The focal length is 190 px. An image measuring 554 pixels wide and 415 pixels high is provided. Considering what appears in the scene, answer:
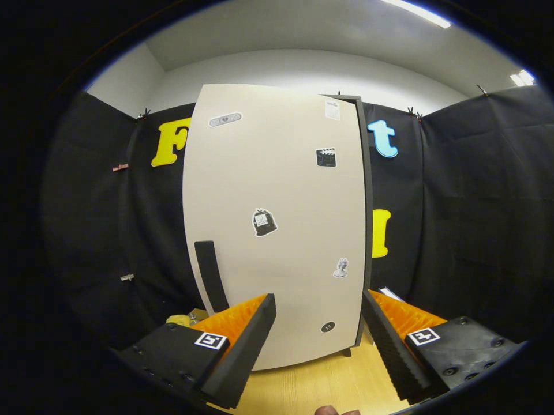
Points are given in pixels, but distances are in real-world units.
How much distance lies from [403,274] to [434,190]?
562mm

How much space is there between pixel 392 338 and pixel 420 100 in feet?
4.57

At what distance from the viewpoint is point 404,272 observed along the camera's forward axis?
80.0cm

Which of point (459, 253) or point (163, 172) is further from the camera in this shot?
point (163, 172)

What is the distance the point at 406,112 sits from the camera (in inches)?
30.38

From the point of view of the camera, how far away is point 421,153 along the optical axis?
772mm

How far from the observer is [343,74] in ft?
2.63

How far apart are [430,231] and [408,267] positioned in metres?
0.26

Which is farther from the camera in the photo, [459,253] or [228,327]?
[459,253]

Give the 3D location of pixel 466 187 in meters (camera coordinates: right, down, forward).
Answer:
(0.829, -0.124, 0.520)

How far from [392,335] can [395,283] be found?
3.370 ft

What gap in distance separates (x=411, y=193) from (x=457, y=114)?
1.899 ft

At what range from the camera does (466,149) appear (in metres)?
0.49

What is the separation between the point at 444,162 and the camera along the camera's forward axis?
0.64 metres

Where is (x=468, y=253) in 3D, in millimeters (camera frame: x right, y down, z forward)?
(841, 238, 488)

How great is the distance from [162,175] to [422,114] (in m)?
1.52

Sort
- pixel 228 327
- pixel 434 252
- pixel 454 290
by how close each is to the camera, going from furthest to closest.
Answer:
1. pixel 434 252
2. pixel 454 290
3. pixel 228 327

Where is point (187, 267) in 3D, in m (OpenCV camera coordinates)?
(-0.455, 0.323, 0.811)

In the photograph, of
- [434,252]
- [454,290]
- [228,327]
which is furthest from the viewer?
[434,252]

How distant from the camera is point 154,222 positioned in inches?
32.23

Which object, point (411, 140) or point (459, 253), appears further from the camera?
point (411, 140)

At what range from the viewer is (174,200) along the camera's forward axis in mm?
837

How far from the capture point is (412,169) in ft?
2.59
